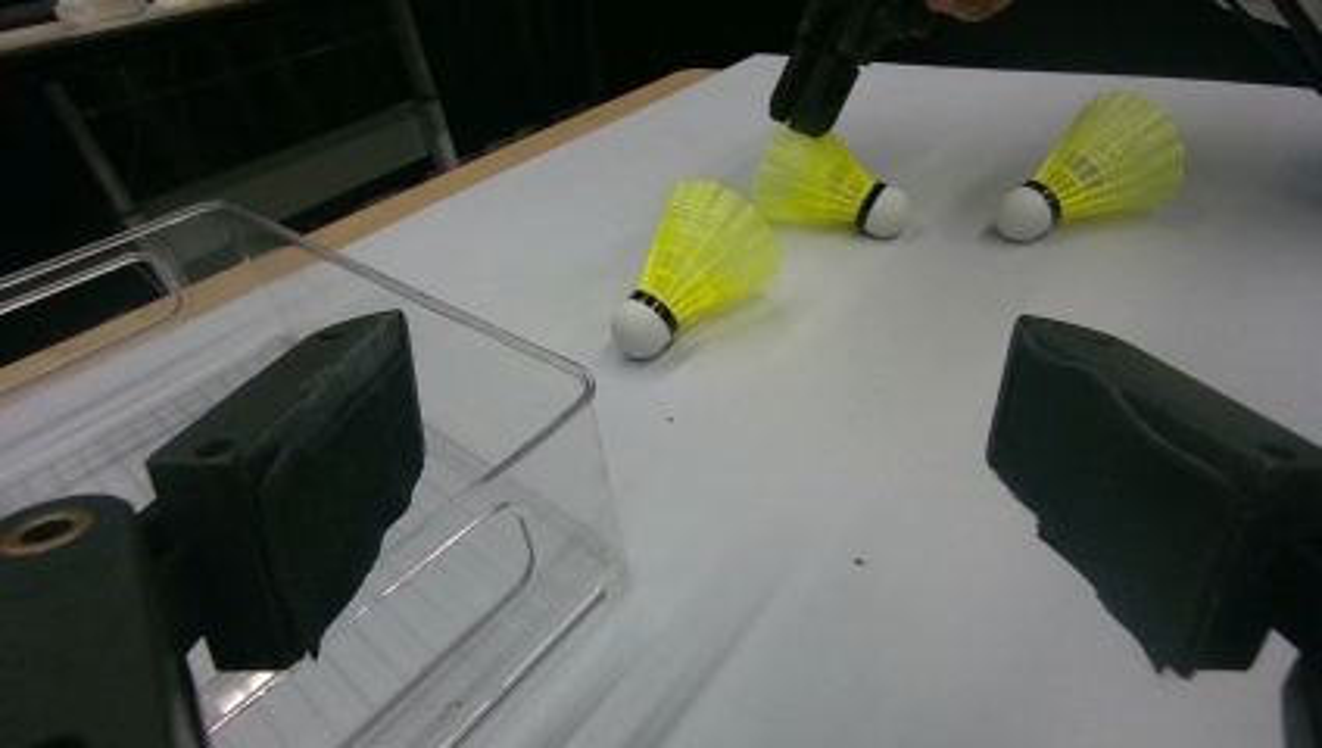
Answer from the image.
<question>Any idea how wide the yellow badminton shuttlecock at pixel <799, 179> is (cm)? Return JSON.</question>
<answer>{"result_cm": 4}</answer>
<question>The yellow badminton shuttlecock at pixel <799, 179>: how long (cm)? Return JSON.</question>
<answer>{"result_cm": 8}</answer>
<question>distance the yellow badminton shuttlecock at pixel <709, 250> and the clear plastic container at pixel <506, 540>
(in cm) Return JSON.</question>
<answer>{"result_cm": 18}</answer>
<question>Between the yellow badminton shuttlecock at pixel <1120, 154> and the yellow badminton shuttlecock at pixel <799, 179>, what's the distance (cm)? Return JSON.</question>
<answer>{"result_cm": 16}</answer>
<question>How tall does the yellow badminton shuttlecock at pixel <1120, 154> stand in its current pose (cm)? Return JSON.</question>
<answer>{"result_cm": 6}</answer>
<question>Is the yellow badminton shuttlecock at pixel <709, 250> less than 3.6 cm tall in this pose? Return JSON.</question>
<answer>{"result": false}</answer>
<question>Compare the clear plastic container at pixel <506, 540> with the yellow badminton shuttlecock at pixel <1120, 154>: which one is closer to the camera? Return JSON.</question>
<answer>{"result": "clear plastic container"}</answer>
